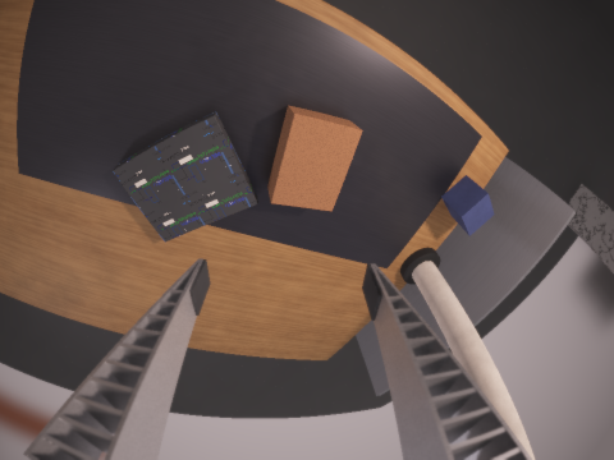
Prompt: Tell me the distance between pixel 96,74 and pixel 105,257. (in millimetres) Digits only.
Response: 296

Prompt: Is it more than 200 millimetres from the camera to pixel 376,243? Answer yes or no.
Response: Yes

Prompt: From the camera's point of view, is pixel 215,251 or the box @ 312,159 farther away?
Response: pixel 215,251

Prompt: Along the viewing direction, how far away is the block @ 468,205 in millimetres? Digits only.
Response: 398

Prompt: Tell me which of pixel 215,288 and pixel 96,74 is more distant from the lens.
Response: pixel 215,288

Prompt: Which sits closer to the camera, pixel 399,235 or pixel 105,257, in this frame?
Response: pixel 105,257

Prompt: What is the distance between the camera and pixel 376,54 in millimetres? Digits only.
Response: 283

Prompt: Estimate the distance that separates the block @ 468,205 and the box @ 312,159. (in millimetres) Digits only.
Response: 277

